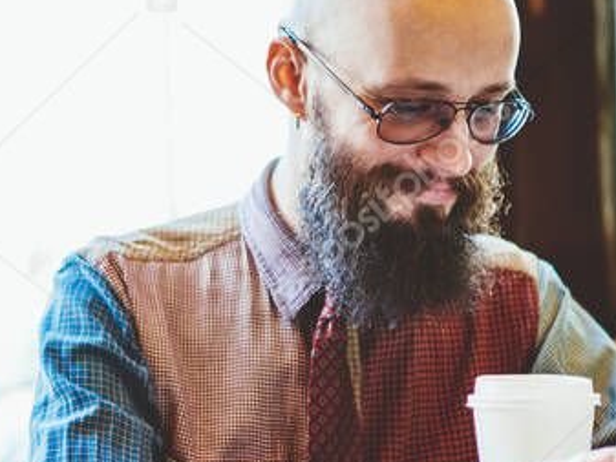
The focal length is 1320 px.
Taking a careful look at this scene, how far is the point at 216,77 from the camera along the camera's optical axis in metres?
2.11

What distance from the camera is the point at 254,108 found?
7.16 feet

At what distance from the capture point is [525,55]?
226 cm

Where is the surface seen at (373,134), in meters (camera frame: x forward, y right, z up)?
(1.43, 0.07, 0.10)

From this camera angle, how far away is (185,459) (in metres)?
1.39

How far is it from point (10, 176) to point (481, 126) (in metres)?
0.82

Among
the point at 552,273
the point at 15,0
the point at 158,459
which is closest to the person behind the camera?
the point at 158,459

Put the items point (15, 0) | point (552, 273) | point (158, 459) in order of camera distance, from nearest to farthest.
1. point (158, 459)
2. point (552, 273)
3. point (15, 0)

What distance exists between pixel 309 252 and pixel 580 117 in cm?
97

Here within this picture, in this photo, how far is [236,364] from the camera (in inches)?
56.2

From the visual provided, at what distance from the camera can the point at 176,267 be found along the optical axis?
1.48m

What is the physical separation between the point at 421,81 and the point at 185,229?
338 mm

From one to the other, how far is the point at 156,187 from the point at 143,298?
652 millimetres

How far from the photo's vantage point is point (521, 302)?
160 cm

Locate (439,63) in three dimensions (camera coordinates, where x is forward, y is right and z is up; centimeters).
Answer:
(139, 14, 17)

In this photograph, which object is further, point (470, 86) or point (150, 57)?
point (150, 57)

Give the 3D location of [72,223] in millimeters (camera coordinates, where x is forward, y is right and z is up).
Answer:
(1999, -356, 11)

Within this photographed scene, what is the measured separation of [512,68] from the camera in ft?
4.64

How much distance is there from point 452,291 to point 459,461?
0.19 metres

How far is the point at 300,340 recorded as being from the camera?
1.46m

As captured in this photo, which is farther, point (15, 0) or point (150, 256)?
point (15, 0)

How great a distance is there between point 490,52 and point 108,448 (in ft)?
1.86

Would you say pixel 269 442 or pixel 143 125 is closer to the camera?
pixel 269 442
